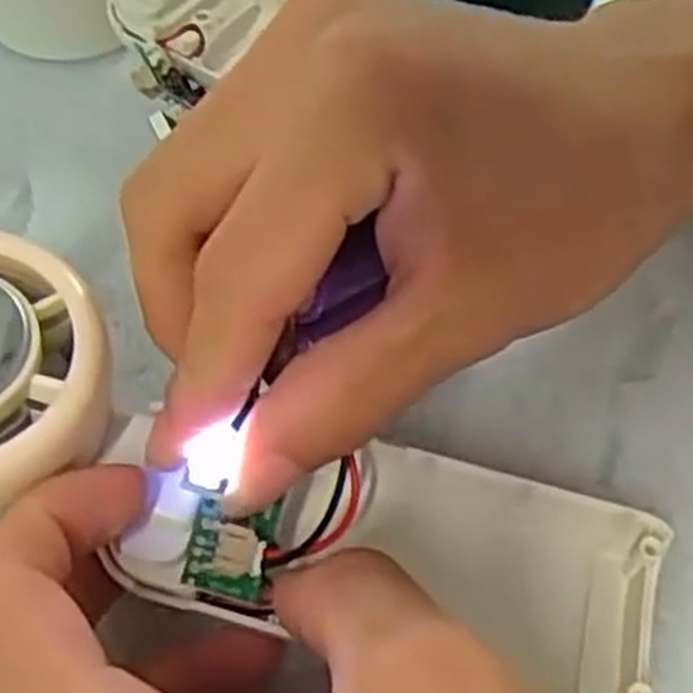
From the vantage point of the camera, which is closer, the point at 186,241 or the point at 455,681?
the point at 455,681

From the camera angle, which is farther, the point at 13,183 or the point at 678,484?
the point at 13,183

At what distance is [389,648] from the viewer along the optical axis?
14.3 cm

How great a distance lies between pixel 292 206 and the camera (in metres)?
0.158

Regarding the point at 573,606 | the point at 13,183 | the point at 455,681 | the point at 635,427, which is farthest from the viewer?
the point at 13,183

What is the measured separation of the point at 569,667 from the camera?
19.5cm

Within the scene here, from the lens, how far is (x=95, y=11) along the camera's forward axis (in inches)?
11.49

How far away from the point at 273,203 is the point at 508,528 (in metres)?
0.088

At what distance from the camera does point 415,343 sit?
177 millimetres

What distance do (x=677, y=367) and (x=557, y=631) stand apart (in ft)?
0.238

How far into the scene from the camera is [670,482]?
22.1cm

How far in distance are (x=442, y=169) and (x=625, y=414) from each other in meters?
0.096

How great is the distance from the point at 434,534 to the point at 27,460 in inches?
3.24

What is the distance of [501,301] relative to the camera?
0.580 ft

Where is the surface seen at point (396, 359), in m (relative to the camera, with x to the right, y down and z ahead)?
(0.009, 0.002, 0.177)

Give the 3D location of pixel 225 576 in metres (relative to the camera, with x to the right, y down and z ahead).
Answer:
(-0.022, 0.041, 0.182)

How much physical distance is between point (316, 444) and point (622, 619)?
73 millimetres

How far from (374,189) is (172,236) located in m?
0.041

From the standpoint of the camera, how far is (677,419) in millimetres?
229

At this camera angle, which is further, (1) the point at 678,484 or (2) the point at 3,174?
(2) the point at 3,174

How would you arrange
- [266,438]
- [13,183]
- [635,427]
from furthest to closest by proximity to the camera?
[13,183]
[635,427]
[266,438]

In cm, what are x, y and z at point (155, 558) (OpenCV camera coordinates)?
(-3.4, 3.8, 18.5)

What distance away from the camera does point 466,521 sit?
8.14 inches
